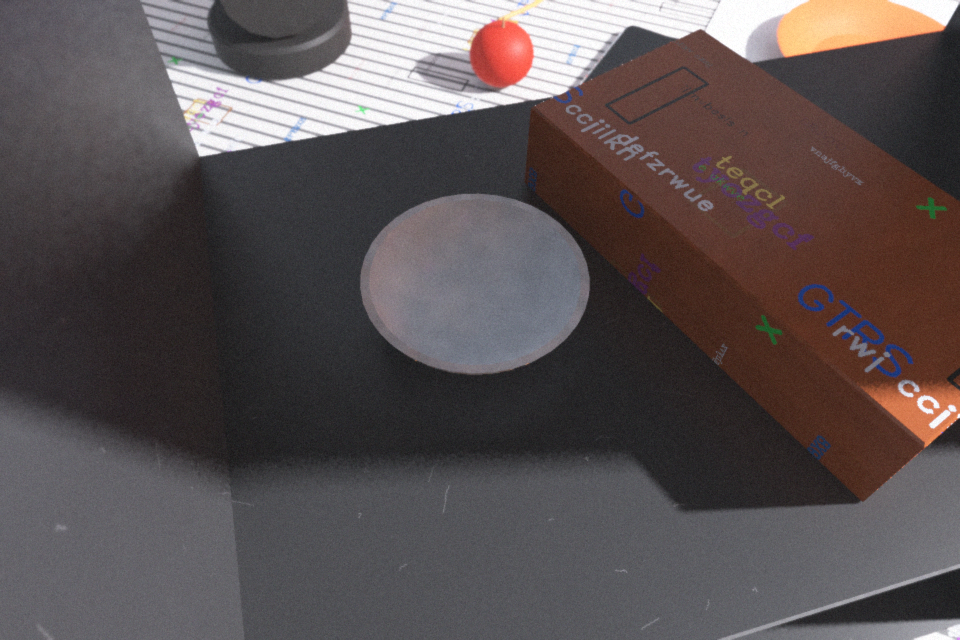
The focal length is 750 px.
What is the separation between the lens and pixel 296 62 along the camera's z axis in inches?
28.11

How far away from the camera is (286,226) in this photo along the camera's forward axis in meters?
0.291

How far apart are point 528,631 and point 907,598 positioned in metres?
0.347

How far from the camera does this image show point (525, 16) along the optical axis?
799 mm

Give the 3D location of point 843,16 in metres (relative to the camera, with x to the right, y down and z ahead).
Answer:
(0.380, -0.317, 0.781)

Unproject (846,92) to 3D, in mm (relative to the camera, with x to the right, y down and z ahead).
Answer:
(169, -105, 344)

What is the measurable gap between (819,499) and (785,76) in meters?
0.212

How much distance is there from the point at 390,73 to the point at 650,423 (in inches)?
23.06

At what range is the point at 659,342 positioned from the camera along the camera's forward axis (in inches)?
10.30

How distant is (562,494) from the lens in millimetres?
228

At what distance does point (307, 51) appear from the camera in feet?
2.331

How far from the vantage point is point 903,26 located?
0.770 m

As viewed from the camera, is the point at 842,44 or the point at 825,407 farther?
the point at 842,44

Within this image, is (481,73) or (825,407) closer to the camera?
(825,407)

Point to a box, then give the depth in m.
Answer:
(769,245), 0.237 m

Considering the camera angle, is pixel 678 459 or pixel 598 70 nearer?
pixel 678 459

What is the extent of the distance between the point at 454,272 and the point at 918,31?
725 millimetres

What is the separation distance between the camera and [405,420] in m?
0.242
